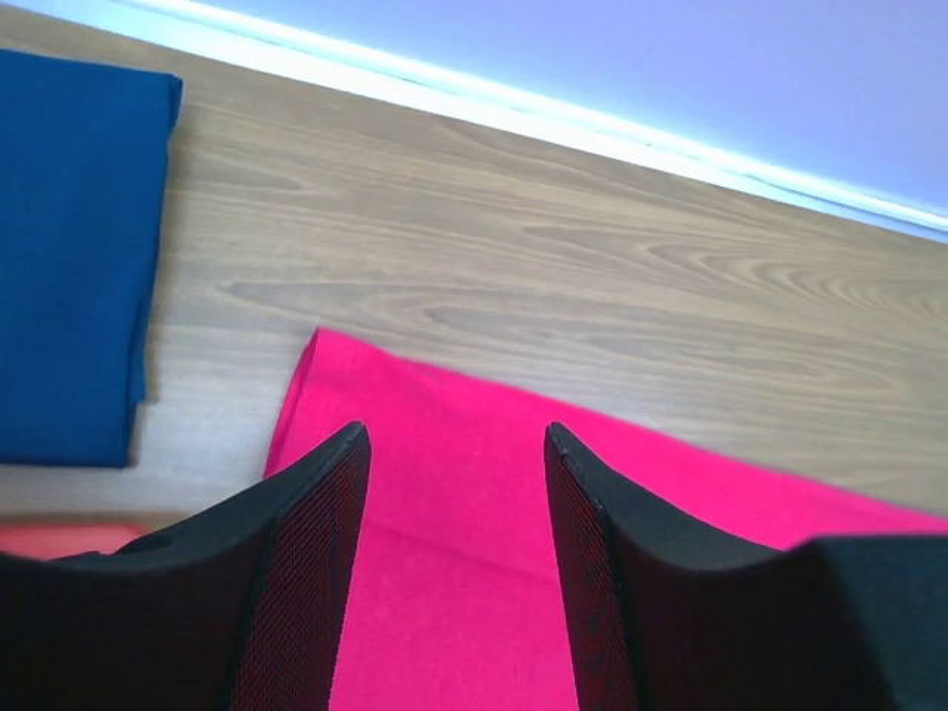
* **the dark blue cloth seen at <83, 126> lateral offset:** 0.203 meters left
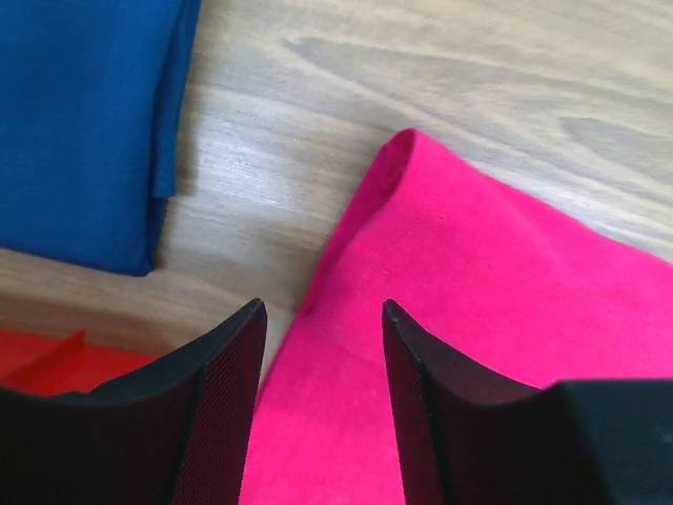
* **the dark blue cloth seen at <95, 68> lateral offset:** 0.077 meters left
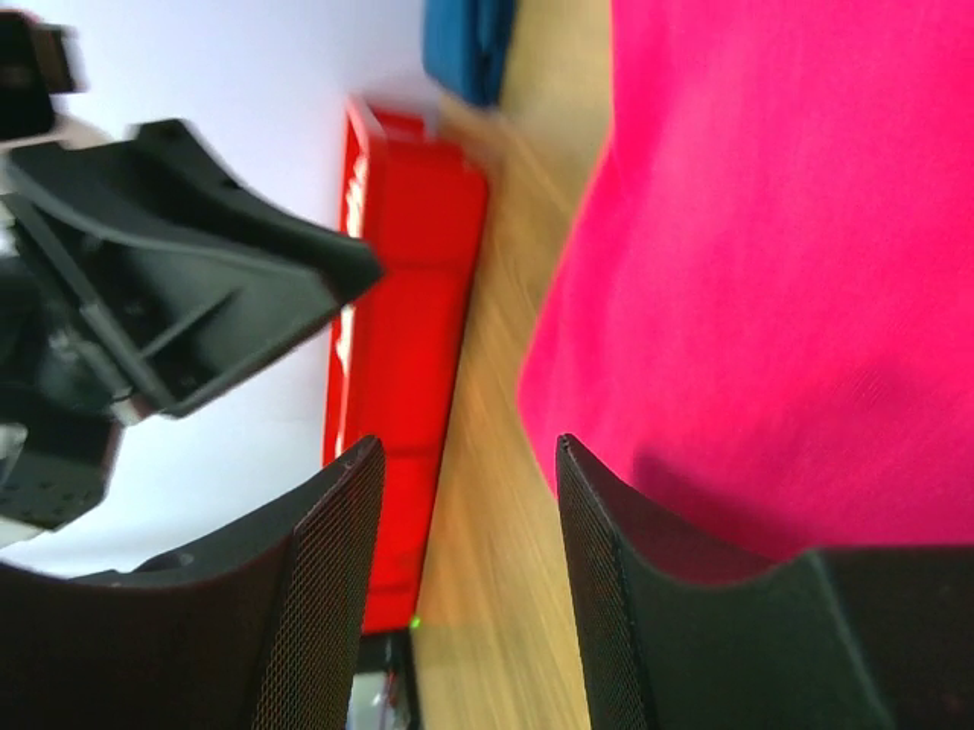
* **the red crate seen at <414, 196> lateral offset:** 0.038 meters left
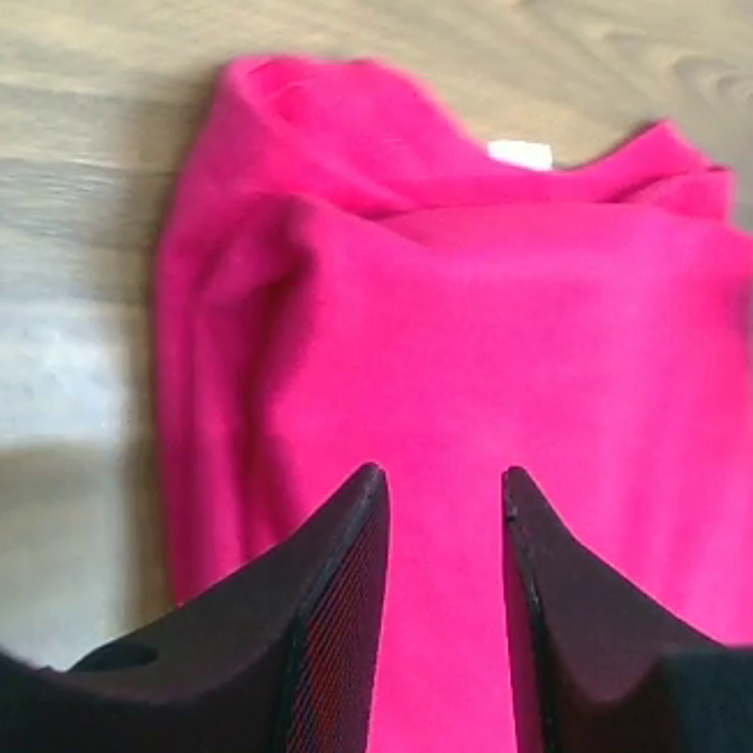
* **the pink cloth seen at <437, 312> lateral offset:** 0.003 meters left
